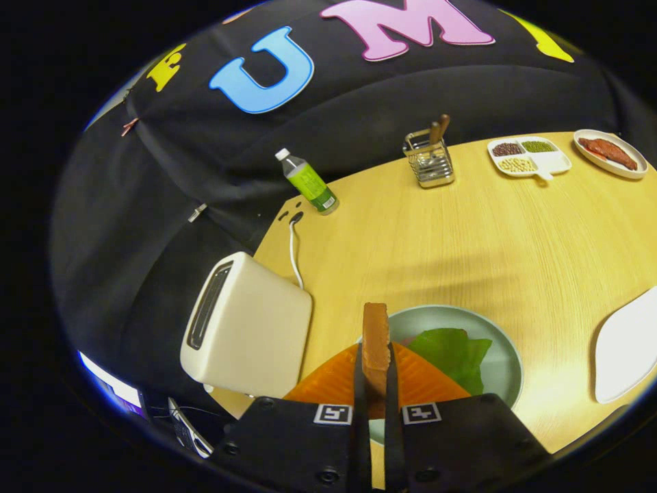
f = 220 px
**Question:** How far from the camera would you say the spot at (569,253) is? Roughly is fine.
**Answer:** About 6 inches.

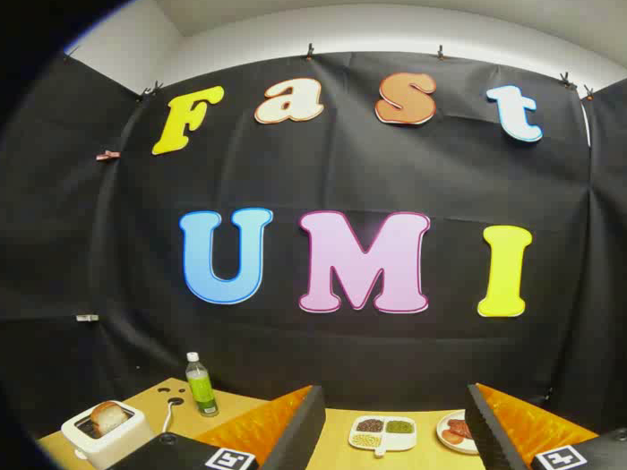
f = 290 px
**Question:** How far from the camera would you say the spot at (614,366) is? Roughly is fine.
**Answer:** About 16 inches.

